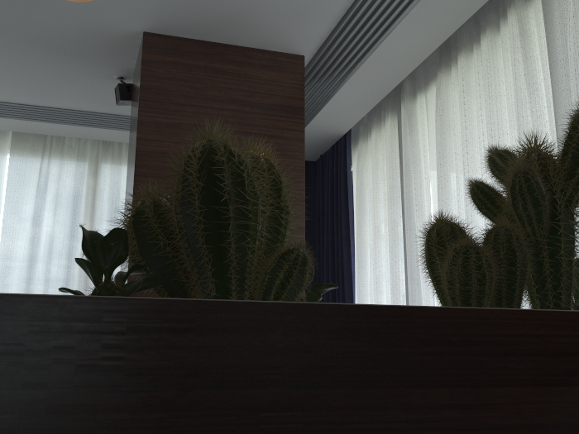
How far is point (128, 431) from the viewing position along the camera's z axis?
0.52 metres

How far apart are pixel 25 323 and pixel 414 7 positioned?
9.65ft

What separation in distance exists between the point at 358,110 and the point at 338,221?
31.0 inches

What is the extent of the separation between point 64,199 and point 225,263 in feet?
14.8

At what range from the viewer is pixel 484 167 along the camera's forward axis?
3.27 m

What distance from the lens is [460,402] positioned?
0.60 metres

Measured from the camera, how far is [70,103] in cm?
433

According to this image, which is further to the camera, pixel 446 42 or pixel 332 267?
pixel 332 267

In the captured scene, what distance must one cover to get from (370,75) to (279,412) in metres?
3.48

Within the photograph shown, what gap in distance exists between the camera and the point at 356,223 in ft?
15.1

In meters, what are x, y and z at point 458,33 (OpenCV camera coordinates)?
(0.84, -0.91, 3.56)

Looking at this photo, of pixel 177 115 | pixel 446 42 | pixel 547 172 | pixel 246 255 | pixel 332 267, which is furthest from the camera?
pixel 332 267

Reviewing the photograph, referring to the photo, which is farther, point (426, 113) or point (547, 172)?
point (426, 113)

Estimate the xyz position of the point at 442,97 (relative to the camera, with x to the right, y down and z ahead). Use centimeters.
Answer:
(78, -61, 365)

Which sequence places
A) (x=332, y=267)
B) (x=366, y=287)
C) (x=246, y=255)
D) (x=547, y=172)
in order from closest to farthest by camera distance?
1. (x=246, y=255)
2. (x=547, y=172)
3. (x=366, y=287)
4. (x=332, y=267)

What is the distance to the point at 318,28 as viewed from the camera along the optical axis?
339 cm

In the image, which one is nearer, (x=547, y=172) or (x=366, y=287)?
(x=547, y=172)

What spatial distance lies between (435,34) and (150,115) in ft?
4.56

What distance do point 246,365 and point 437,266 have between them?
276mm

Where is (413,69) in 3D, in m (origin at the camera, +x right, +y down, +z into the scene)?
(0.66, -0.78, 3.80)

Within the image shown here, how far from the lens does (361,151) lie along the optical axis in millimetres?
4692

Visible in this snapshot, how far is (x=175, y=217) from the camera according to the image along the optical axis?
2.04 feet

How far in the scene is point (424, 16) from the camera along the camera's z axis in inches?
129
